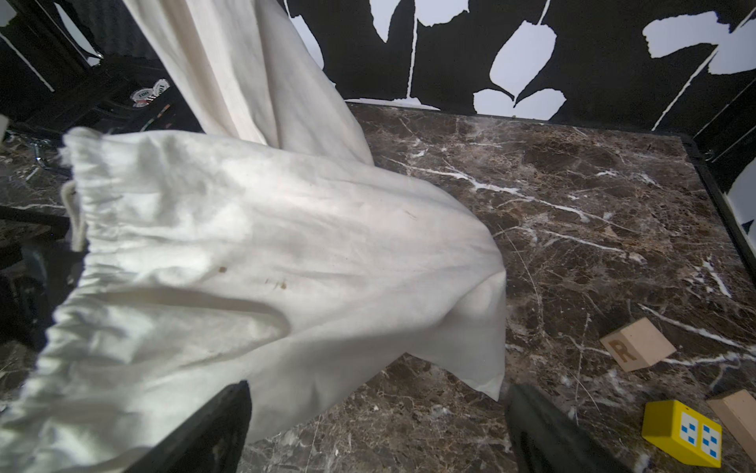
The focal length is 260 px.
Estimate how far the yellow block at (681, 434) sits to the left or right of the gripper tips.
Estimate: 22.7 centimeters right.
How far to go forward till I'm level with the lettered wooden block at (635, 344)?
Still 10.7 centimeters.
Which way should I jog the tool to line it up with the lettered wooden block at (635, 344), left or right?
Right!
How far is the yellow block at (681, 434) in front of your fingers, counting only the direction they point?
5.6 centimeters in the pointing direction.
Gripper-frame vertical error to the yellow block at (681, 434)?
That's 11.7 centimeters down, gripper frame.
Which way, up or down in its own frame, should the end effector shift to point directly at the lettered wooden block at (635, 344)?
It's down.
